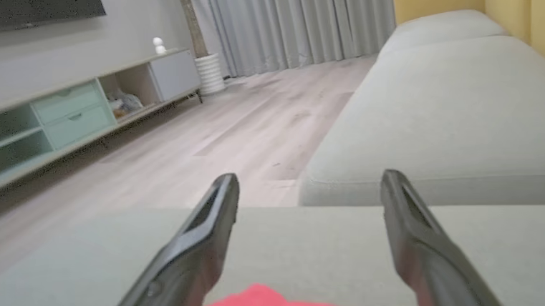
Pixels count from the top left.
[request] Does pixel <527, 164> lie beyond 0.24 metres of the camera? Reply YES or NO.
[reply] YES
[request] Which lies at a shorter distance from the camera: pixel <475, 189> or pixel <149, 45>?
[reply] Pixel <475, 189>
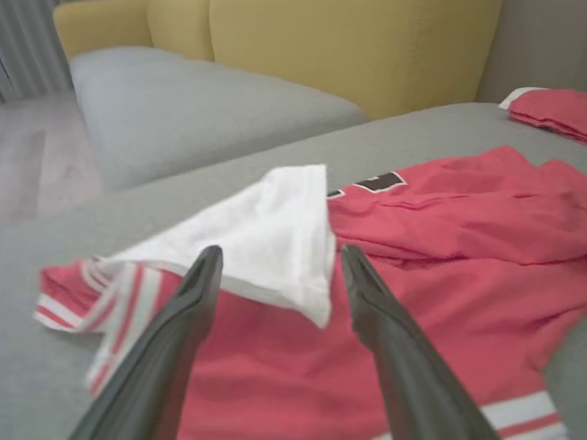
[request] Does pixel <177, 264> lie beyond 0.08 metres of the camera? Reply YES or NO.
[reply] YES
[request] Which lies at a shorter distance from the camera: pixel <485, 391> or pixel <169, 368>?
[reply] Pixel <169, 368>
